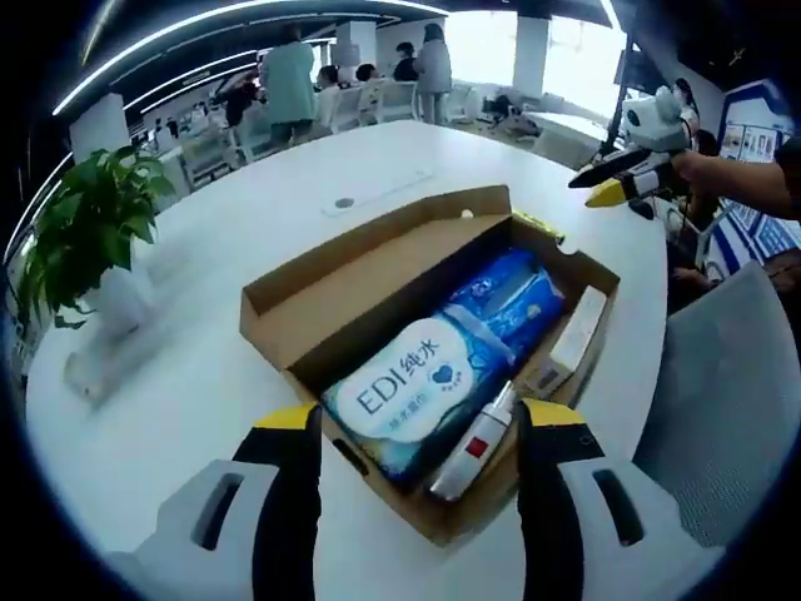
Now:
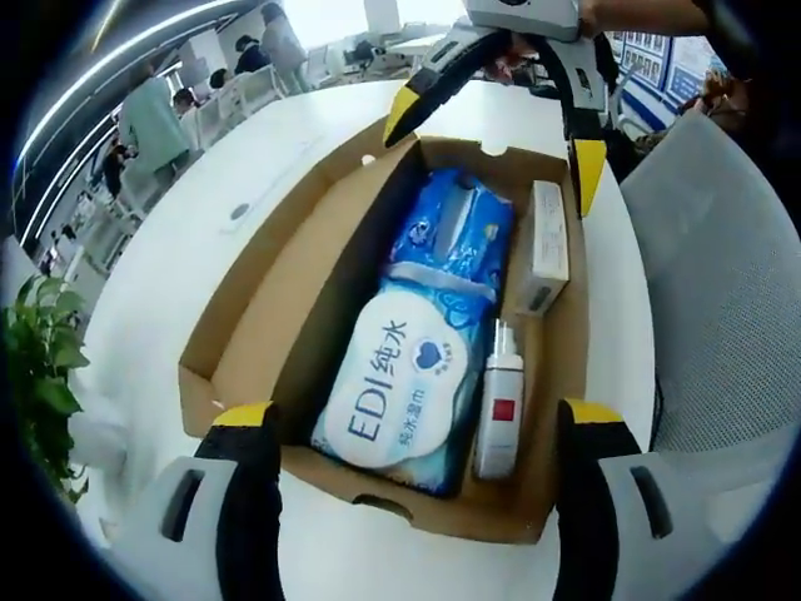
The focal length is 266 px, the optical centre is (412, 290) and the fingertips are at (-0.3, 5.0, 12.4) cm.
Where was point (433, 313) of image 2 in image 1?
[462, 349]
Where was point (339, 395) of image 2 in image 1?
[364, 372]
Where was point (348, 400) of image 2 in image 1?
[369, 378]
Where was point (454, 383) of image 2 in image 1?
[451, 403]
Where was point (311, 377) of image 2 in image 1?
[347, 351]
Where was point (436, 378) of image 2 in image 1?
[440, 392]
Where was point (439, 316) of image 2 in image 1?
[465, 353]
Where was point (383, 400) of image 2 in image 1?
[395, 389]
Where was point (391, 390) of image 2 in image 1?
[404, 385]
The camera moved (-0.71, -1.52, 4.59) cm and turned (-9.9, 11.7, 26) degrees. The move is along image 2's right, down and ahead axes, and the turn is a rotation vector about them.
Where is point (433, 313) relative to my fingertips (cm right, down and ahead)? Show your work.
Same point in image 1: (462, 349)
Lens distortion: small
With the camera's turn undone = (462, 349) rotated by (9.9, -11.7, -26) degrees = (418, 288)
Shift in y = 288 − 313 = -25 px
Pixels from centre = 288 − 290 = -2 px
Depth = (focal length × move down − pixels from centre × move ahead) ÷ shift = (266 × (-1.52) − (-2) × 4.59) ÷ (-25) = (-404.32 − (-9.18)) ÷ (-25) = -395.14 ÷ (-25) = 15.8 cm
Right of the camera = (x − centre x) × depth ÷ focal length = (433 − 412) × 15.8 ÷ 266 = 1.2 cm
Down from the camera = (y − centre y) × depth ÷ focal length = (313 − 290) × 15.8 ÷ 266 = 1.4 cm
From the fingertips = (right, down, depth) − fingertips = (1.2, 1.4, 15.8) − (-0.3, 5.0, 12.4) = (1.5, -3.6, 3.4) cm
Is that point where the fingertips would close? no
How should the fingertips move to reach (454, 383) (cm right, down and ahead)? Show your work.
Same point in image 1: (451, 403)
Lens distortion: small
With the camera's turn undone = (451, 403) rotated by (9.9, -11.7, -26) degrees = (430, 337)
Shift in y = 337 − 383 = -46 px
Pixels from centre = 337 − 290 = 47 px
Depth = (focal length × move down − pixels from centre × move ahead) ÷ shift = (266 × (-1.52) − 47 × 4.59) ÷ (-46) = (-404.32 − 215.73) ÷ (-46) = -620.05 ÷ (-46) = 13.5 cm
Right of the camera ≈ 2.3 cm
Down from the camera ≈ 5.0 cm
From the fingertips = (right, down, depth) − fingertips = (2.3, 5.0, 13.5) − (-0.3, 5.0, 12.4) = (2.6, 0.0, 1.1) cm
Is that point where the fingertips would close? maybe
